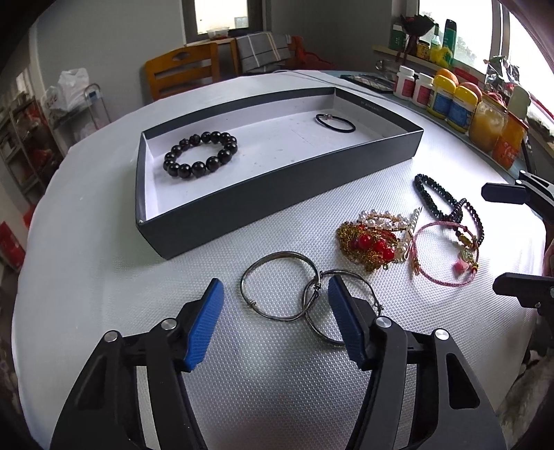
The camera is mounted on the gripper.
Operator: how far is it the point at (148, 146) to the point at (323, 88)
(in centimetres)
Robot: About 26.8 cm apart.
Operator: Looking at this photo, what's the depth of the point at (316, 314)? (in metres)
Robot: 0.116 m or so.
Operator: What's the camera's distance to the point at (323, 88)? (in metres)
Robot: Somewhere near 0.277 m.
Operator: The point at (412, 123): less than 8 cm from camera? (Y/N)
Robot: N
